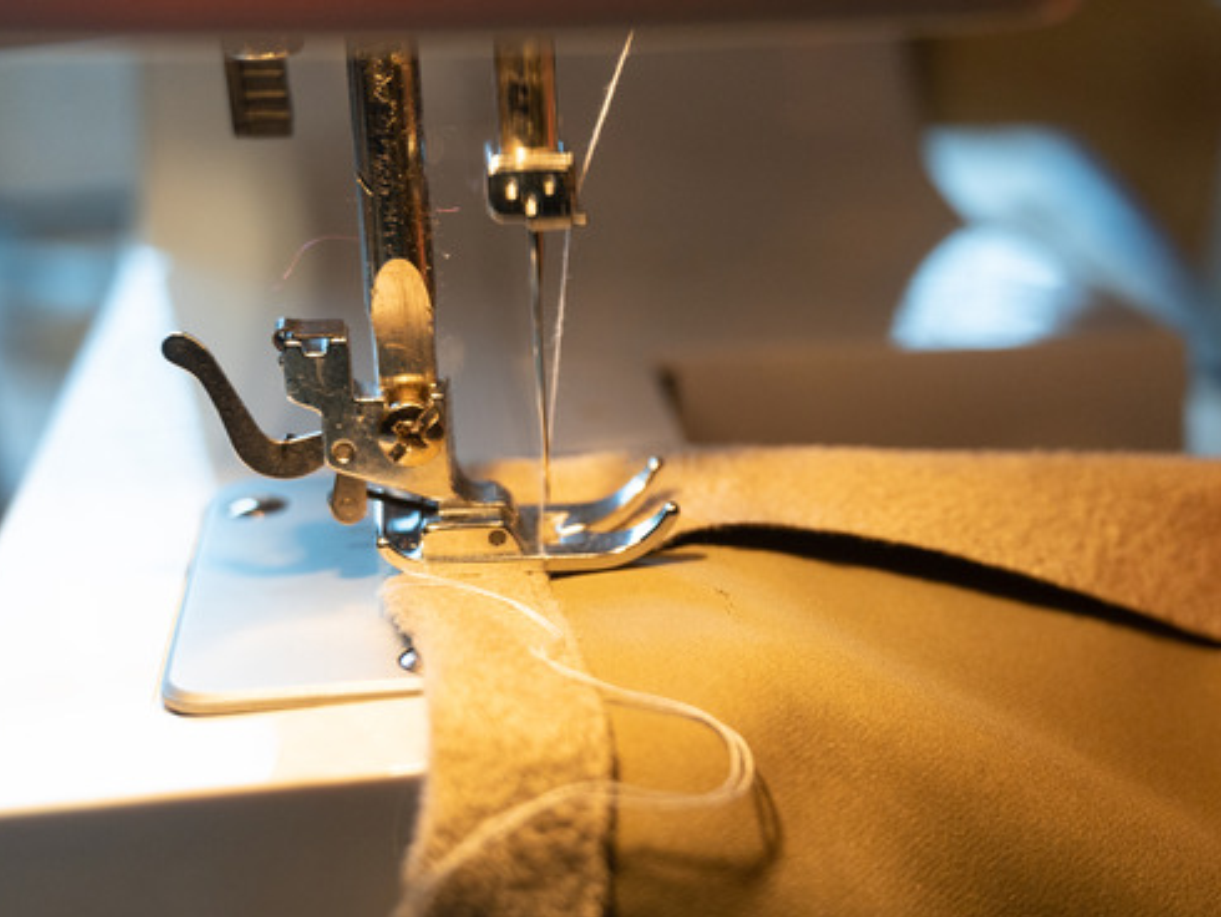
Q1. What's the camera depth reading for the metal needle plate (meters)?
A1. Around 0.175 m.

